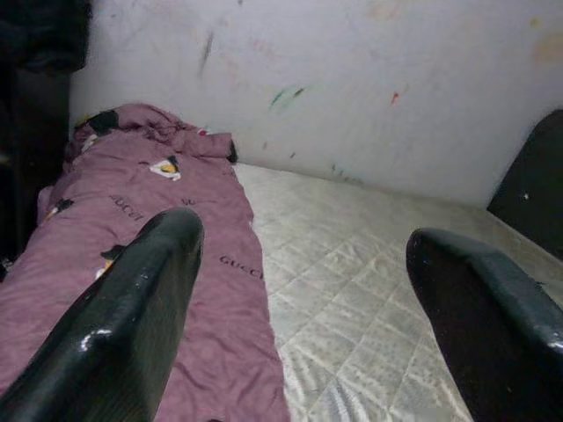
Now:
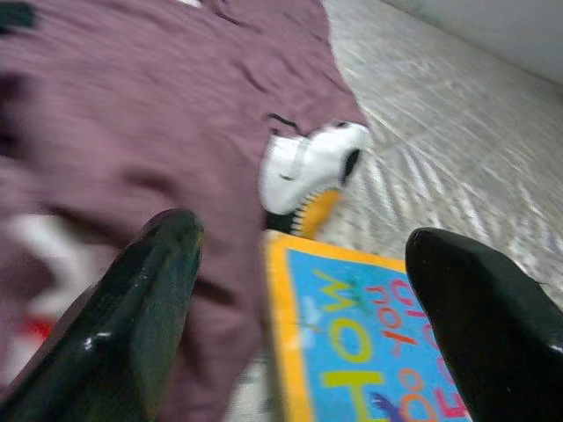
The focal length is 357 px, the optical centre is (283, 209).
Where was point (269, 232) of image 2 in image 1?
out of view
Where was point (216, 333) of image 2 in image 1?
out of view
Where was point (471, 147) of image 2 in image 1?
[396, 348]
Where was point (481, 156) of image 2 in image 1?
[405, 358]
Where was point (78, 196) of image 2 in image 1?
out of view
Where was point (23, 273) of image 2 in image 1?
out of view
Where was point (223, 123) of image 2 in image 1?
out of view
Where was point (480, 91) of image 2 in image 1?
[401, 258]
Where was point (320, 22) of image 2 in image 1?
[251, 249]
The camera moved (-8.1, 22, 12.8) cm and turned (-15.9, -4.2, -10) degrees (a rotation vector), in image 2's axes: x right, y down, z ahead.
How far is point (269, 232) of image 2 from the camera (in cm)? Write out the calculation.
Same point in image 1: out of view, so can't triangulate
Depth ≈ 25.6 cm
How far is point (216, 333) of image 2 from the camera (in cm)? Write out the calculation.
Same point in image 1: out of view, so can't triangulate
Depth ≈ 13.0 cm
